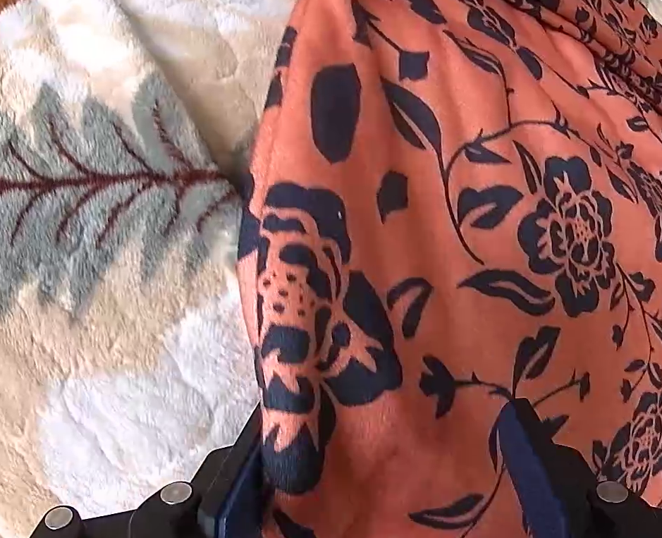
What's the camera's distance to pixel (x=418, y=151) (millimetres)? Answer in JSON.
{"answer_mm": 142}
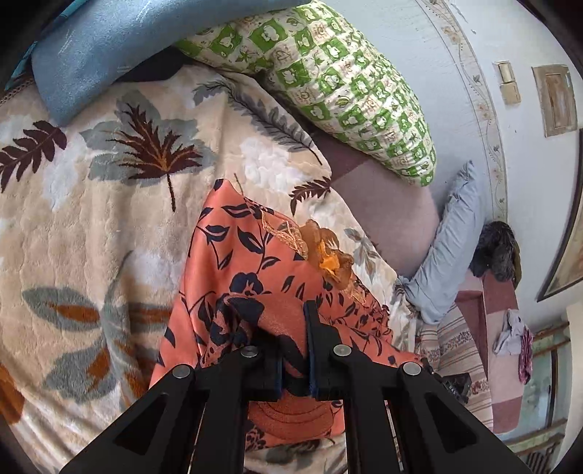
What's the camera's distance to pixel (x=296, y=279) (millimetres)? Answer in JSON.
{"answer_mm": 259}
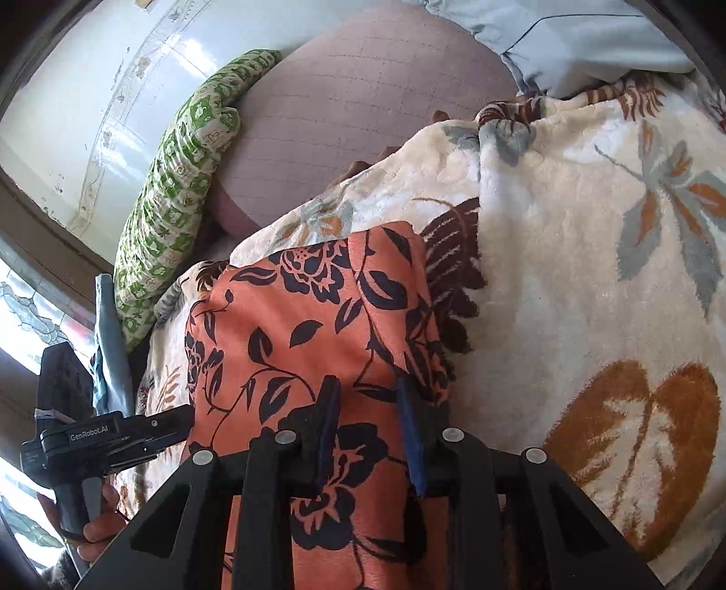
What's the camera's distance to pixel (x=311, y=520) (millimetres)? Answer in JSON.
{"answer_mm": 86}
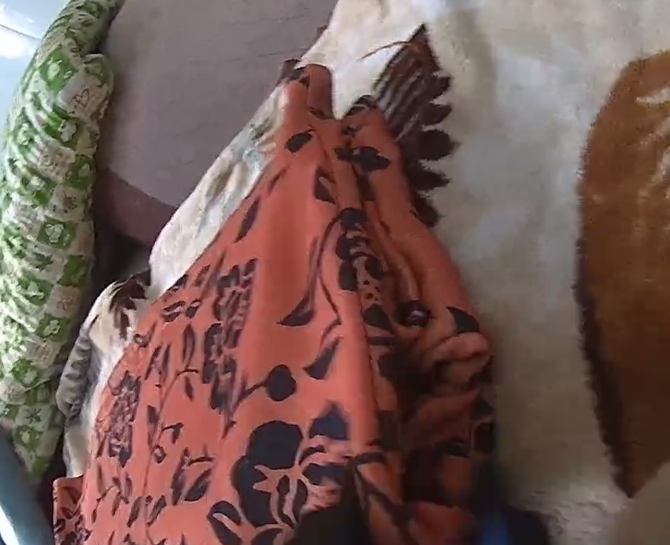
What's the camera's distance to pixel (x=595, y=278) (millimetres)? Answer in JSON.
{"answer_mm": 125}
